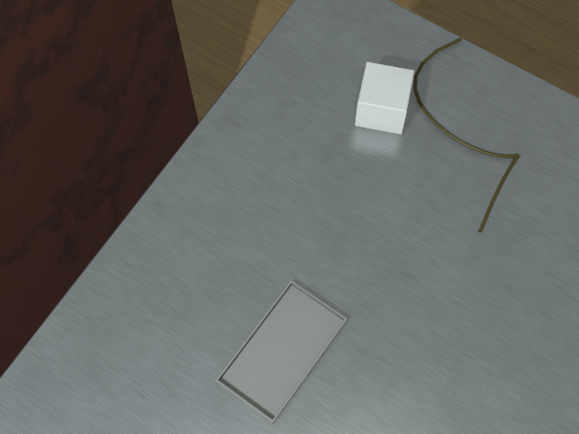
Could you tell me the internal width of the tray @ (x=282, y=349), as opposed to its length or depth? Roughly 7 centimeters.
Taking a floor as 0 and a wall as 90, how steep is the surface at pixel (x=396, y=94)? Roughly 0 degrees.
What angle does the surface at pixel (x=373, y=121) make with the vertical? Roughly 0 degrees.
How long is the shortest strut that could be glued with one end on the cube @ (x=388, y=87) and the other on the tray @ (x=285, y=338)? Roughly 20 centimeters.
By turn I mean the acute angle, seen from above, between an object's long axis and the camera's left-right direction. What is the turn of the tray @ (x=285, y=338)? Roughly 54 degrees.
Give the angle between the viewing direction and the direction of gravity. Roughly 23 degrees.
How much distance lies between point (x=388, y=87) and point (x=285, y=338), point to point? Roughly 29 centimeters.
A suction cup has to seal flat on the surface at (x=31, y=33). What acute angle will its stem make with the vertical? Roughly 90 degrees.
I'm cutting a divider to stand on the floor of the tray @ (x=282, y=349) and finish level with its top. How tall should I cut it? Roughly 1 centimeter.
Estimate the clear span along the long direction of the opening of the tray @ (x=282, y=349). Roughly 12 centimeters.
